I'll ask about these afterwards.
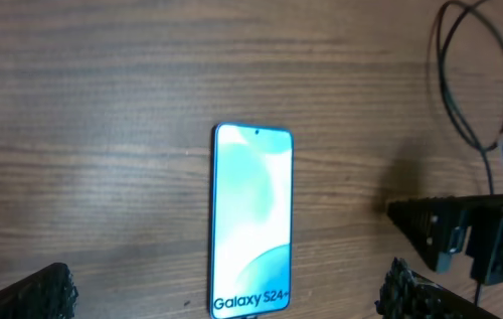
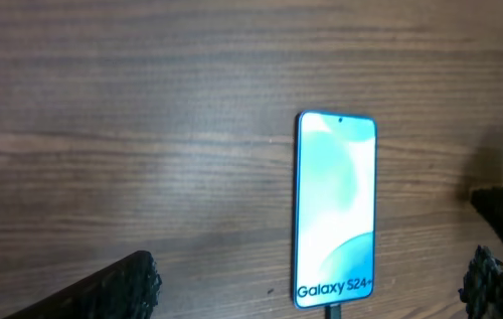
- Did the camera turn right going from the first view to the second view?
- No
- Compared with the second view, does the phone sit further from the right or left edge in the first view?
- Right
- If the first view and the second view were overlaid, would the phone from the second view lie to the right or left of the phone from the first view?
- Right
